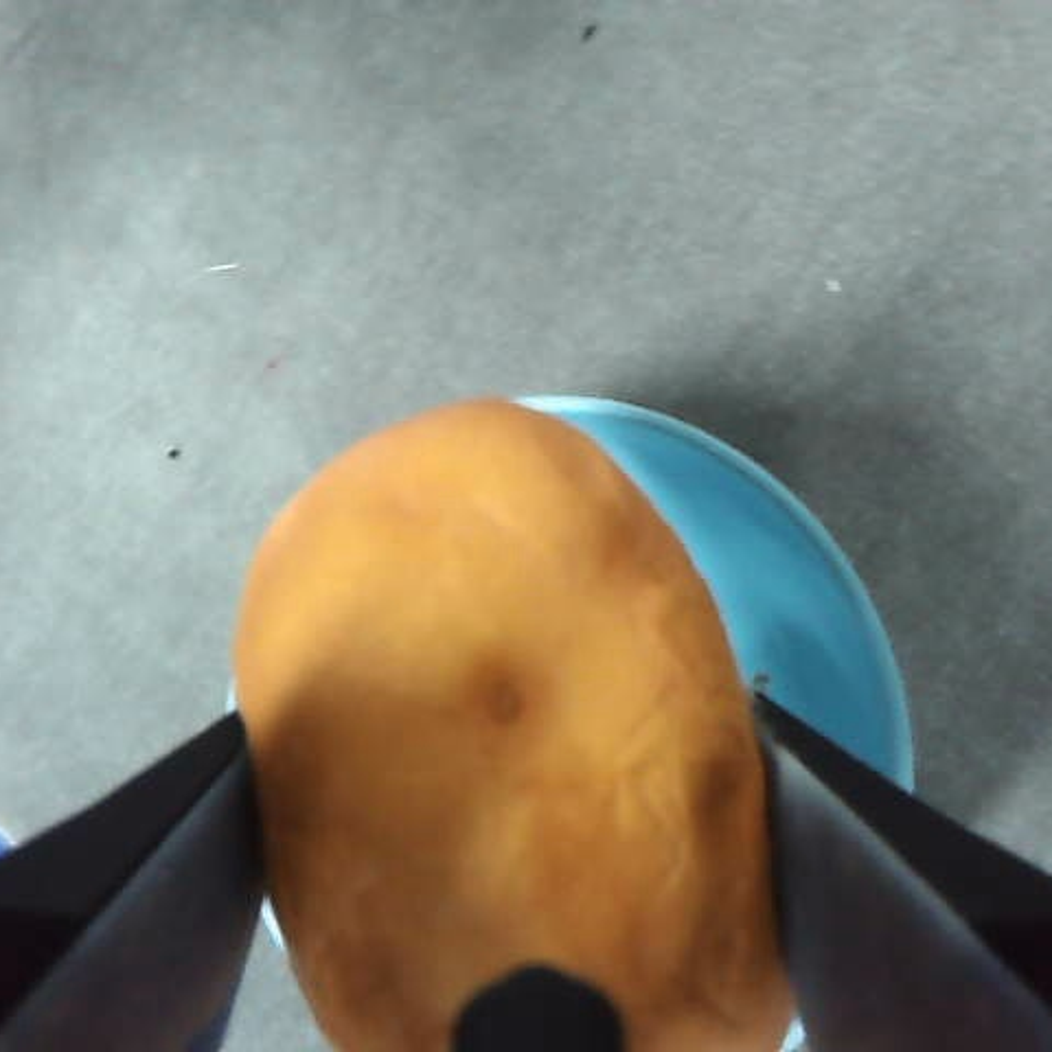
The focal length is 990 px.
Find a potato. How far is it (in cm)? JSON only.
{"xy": [505, 735], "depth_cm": 9.4}
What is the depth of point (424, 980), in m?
0.090
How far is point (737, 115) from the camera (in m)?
0.215
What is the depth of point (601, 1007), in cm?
8.0
